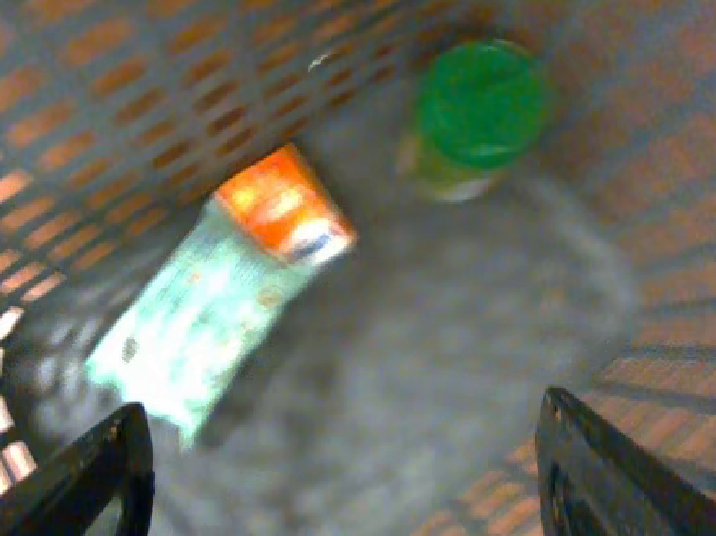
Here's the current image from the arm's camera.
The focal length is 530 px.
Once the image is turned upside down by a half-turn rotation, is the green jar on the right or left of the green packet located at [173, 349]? left
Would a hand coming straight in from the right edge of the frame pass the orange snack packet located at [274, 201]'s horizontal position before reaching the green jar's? no
